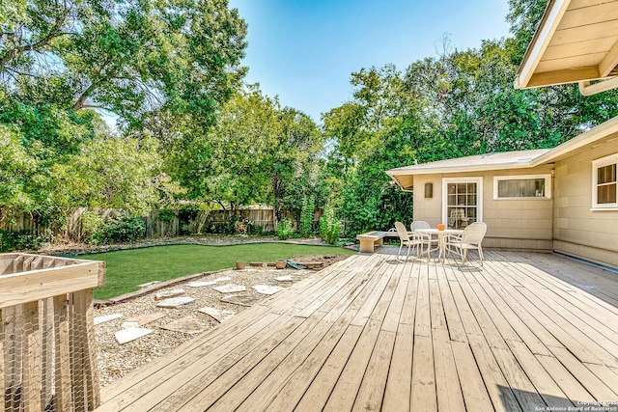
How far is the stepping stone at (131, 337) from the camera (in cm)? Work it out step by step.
Endpoints: (116, 341), (151, 329)
Physical size ~ 36.7 cm
Size in the image = sqrt((151 - 116)**2 + (341 - 329)**2) = 37 px
Focal length ~ 290 px
Distance = focal length * physical size / size in the image = 290 * 36.7 / 37 = 287.6 cm
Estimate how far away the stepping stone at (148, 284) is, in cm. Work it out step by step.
Endpoints: (138, 286), (160, 280)
Physical size ~ 37.9 cm
Size in the image = sqrt((160 - 138)**2 + (286 - 280)**2) = 23 px
Distance = focal length * physical size / size in the image = 290 * 37.9 / 23 = 477.9 cm
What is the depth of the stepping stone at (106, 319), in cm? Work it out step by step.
Endpoints: (93, 321), (122, 316)
Physical size ~ 33.5 cm
Size in the image = sqrt((122 - 93)**2 + (321 - 316)**2) = 29 px
Distance = focal length * physical size / size in the image = 290 * 33.5 / 29 = 335.0 cm
